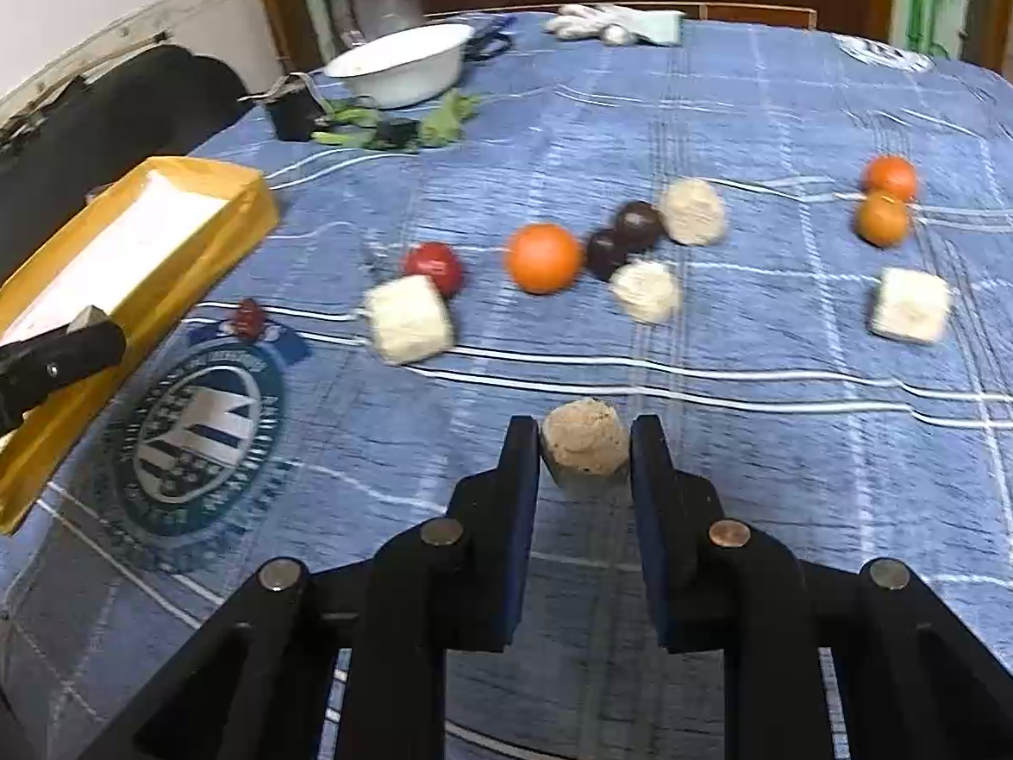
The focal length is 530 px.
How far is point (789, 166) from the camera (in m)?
0.323
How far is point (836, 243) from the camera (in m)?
0.268
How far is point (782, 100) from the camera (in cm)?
41.3
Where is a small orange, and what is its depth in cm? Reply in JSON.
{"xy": [540, 254], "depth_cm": 24.6}
